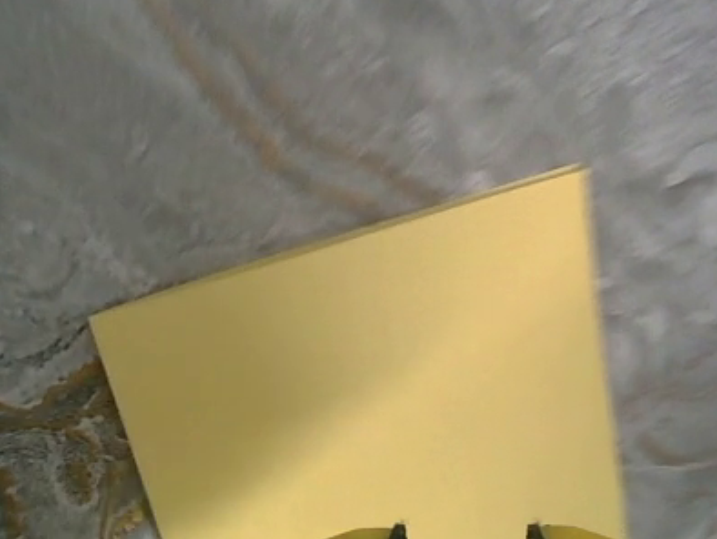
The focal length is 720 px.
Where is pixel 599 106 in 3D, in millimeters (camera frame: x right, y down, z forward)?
(49, -33, 142)

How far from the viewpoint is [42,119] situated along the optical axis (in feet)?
0.301

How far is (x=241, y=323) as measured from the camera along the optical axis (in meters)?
0.108

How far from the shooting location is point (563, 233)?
0.141m

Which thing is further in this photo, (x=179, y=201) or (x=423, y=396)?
(x=423, y=396)

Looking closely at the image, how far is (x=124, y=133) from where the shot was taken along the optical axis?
3.81 inches

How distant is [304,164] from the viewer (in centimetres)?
11.0

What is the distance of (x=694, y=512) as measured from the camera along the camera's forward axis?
18.0 cm

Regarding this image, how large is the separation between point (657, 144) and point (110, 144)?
11.4 cm

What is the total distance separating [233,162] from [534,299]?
0.215 ft

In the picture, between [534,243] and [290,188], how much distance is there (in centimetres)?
5.3

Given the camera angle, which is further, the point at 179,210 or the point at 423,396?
the point at 423,396

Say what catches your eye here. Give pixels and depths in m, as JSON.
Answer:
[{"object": "paper", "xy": [377, 406], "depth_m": 0.122}]

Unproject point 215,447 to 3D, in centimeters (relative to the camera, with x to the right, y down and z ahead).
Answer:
(-2.1, 2.6, 10.8)

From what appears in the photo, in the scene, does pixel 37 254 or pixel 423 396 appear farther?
pixel 423 396

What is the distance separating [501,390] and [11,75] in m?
0.095

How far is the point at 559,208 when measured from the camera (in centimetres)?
14.0

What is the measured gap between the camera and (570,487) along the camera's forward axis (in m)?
0.151
